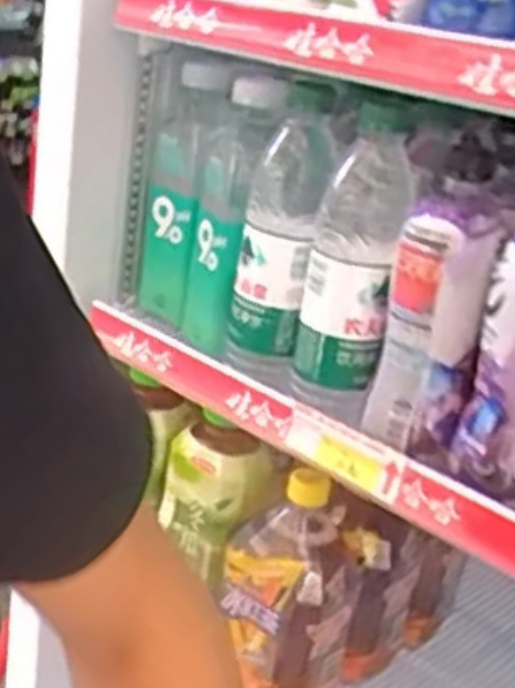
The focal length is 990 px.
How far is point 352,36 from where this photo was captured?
61.3cm

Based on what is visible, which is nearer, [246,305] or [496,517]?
[496,517]

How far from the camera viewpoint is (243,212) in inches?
28.49

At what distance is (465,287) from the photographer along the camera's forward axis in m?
0.62

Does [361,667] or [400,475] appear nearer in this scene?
[400,475]

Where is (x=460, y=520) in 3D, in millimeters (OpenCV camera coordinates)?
(121, 107, 612)

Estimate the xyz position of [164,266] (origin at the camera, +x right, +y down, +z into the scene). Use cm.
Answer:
(-8.0, -6.6, 84.2)

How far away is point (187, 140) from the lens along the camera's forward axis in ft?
2.58

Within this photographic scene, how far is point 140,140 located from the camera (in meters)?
0.83

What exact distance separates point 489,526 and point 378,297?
16.1 cm

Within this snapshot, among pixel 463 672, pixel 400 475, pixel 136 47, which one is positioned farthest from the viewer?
pixel 463 672

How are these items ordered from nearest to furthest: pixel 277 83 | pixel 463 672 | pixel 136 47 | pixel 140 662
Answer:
pixel 140 662, pixel 277 83, pixel 136 47, pixel 463 672

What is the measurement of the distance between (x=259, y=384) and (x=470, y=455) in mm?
161

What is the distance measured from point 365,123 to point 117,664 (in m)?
0.40

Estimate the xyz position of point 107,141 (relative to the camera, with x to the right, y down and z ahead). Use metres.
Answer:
(-0.124, -0.167, 0.807)

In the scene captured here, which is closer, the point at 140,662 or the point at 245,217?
the point at 140,662

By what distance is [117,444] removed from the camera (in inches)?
14.25

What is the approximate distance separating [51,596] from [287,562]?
0.37 m

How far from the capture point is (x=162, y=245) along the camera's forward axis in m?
0.84

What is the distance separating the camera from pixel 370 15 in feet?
2.01

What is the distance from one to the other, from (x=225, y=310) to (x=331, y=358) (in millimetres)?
99

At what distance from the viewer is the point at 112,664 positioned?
0.38m

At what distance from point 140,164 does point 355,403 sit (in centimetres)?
30.3
